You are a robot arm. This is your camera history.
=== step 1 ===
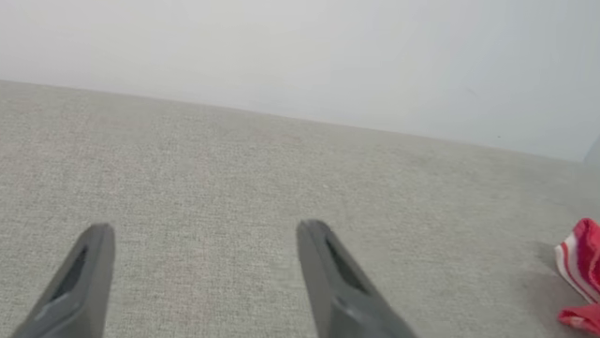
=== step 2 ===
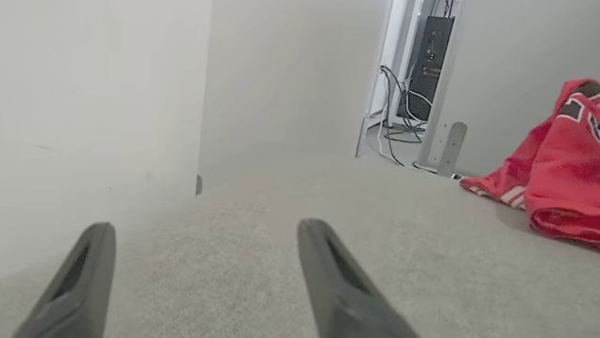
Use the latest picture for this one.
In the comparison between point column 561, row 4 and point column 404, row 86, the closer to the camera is point column 561, row 4.
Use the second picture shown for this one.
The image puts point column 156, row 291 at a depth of 23.3cm.
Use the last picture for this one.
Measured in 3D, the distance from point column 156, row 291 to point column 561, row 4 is 122.6cm.
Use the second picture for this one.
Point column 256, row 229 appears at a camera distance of 33.0cm.
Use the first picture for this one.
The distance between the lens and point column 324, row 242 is 9.7cm.
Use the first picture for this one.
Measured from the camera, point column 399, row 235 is 35.9cm away.
